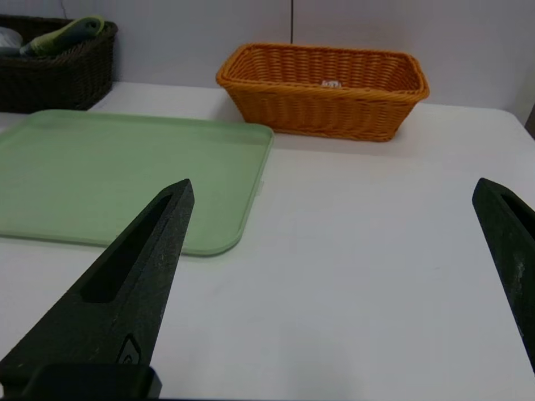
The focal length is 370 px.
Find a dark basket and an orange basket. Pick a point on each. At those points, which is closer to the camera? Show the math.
Dark basket: pixel (5, 84), depth: about 54.3 cm
Orange basket: pixel (318, 91), depth: about 47.6 cm
Comparison: 47.6 < 54.3
Closer to the camera: orange basket
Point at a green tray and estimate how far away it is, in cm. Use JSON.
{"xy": [56, 183], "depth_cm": 43.9}
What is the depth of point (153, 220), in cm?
9.7
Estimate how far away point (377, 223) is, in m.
0.403
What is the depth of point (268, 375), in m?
0.269
